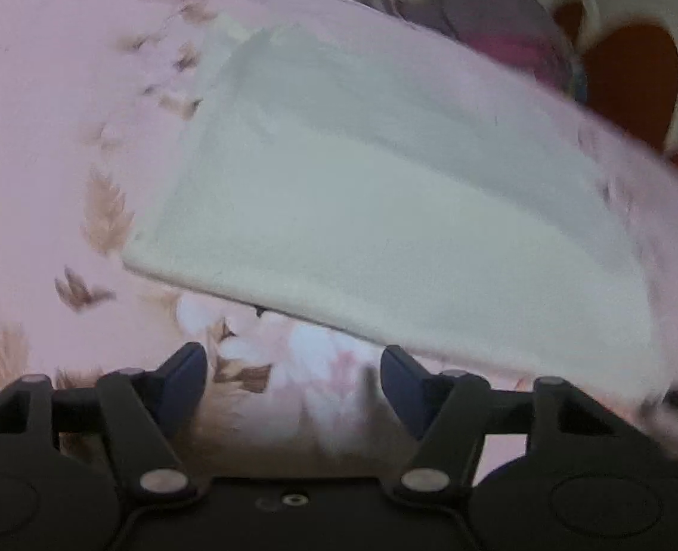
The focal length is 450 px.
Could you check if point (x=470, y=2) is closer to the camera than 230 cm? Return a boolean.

True

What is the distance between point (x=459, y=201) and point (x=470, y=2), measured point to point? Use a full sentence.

The vector from point (x=459, y=201) to point (x=470, y=2) has a length of 154.5 cm.

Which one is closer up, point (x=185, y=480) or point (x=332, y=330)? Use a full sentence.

When point (x=185, y=480) and point (x=332, y=330) are compared by distance to the camera, the closer is point (x=185, y=480).

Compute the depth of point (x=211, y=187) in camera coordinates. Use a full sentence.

Relative to the camera, point (x=211, y=187) sits at a depth of 20.5 cm.

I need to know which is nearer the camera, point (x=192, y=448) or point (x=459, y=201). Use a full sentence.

Of point (x=459, y=201) and point (x=192, y=448), the one nearer the lens is point (x=192, y=448).

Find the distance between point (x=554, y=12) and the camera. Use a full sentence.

The distance between the lens and point (x=554, y=12) is 160.7 cm.

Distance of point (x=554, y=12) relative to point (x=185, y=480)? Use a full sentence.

The direct distance between point (x=185, y=480) and point (x=554, y=12) works out to 223.2 cm.

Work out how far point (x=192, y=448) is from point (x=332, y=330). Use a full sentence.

The Euclidean distance from point (x=192, y=448) to point (x=332, y=330) measures 7.7 cm.

